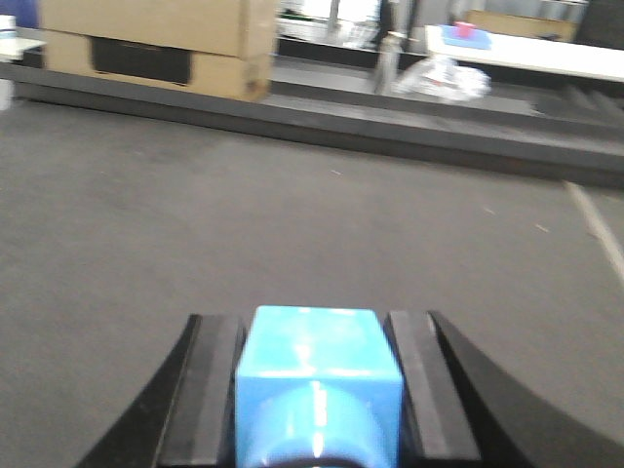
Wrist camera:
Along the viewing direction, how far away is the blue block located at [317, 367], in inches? 3.7
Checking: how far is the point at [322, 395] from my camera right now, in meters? 0.089
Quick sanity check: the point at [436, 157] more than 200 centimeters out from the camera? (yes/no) No.
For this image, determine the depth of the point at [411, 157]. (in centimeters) 107.5
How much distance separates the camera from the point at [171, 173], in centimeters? 94.5
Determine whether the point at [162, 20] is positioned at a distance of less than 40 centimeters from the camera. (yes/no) No.
